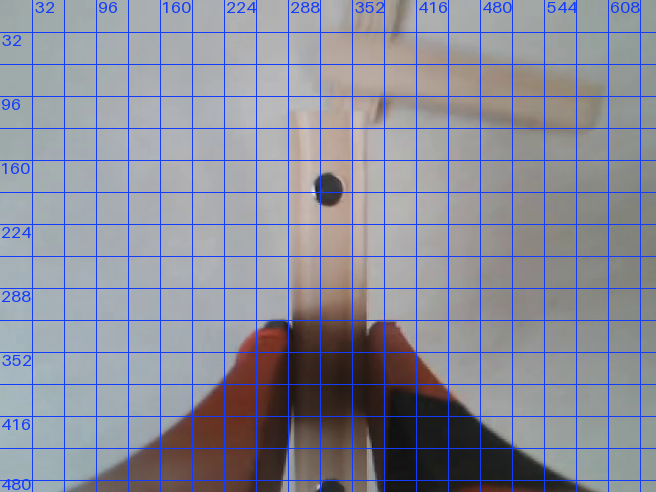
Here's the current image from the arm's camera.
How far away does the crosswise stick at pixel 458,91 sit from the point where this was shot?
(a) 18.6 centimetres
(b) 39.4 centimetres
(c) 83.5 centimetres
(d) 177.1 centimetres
a
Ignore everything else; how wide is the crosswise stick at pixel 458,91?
2.1 centimetres.
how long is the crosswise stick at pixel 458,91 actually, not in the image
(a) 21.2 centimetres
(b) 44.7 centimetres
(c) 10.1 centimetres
c
